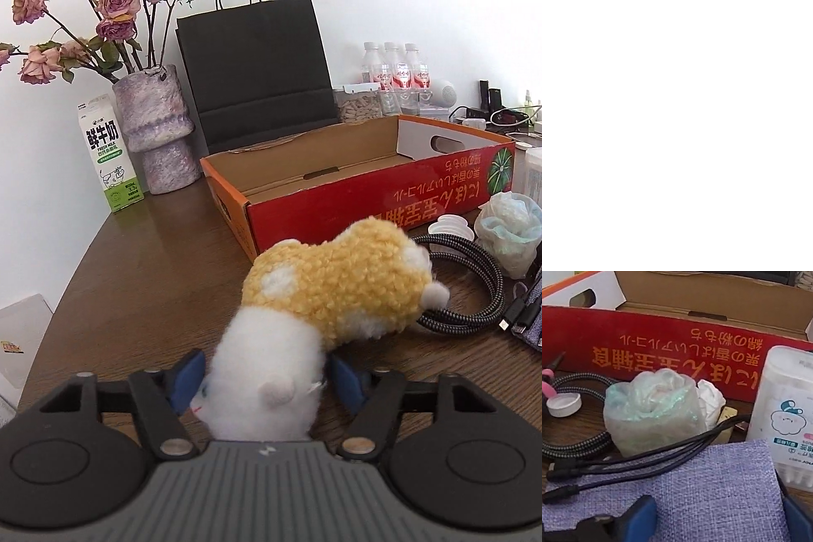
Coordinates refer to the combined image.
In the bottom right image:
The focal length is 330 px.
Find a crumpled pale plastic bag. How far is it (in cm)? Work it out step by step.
Location: (653, 410)
Edge pixels: (604, 423), (698, 395)
Span in pixels = sqrt((698 - 604)^2 + (423 - 395)^2) = 98 px
True span: about 6.1 cm
Depth = focal length * true span / span in pixels = 330 * 6.1 / 98 = 20.5 cm
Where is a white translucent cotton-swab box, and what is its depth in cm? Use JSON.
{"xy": [806, 415], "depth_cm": 18.8}
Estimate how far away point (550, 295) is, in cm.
30.8
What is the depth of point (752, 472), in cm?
16.9
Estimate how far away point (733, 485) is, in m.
0.16
